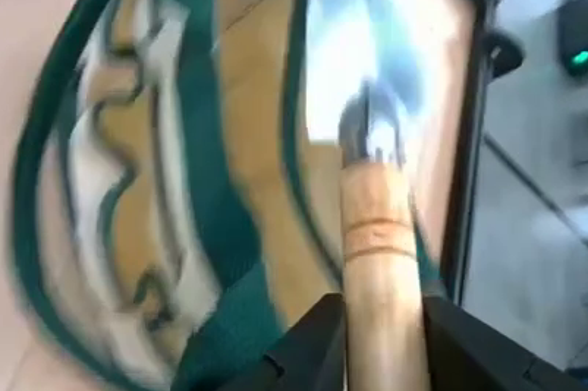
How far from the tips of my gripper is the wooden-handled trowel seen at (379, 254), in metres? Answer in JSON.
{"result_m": 0.020}
